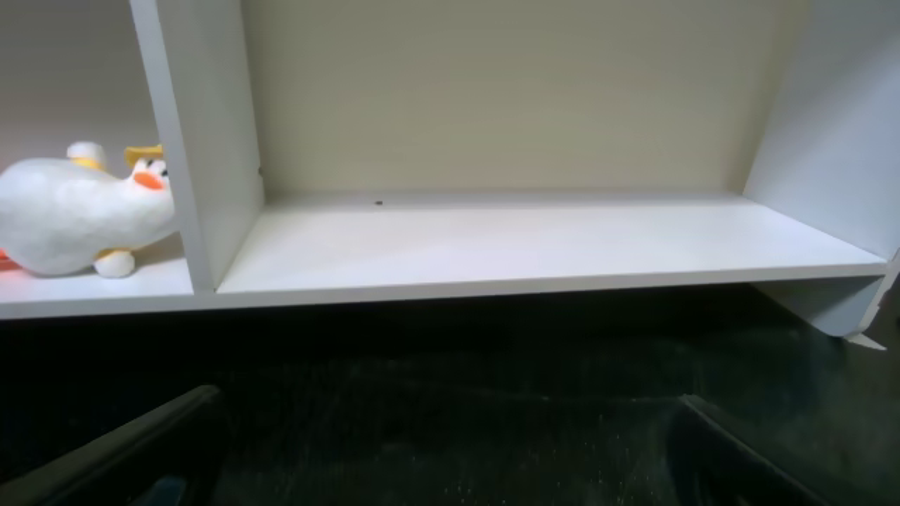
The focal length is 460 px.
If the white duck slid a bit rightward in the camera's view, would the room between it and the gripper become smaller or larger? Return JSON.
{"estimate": "smaller"}
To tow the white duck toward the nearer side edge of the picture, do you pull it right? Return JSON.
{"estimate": "no"}
